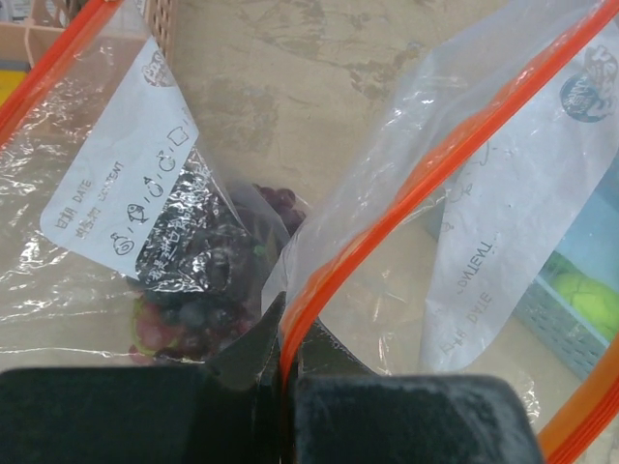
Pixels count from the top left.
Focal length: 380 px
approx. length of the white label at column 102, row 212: 119 mm.
